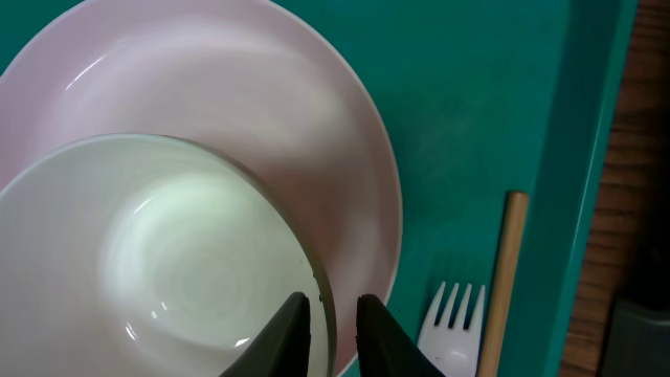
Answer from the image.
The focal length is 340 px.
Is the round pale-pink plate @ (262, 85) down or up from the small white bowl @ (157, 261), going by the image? up
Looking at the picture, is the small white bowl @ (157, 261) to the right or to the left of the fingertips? left
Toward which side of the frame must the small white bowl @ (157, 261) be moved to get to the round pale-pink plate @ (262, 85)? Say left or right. right
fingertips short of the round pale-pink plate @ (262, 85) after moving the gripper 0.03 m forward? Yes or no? yes
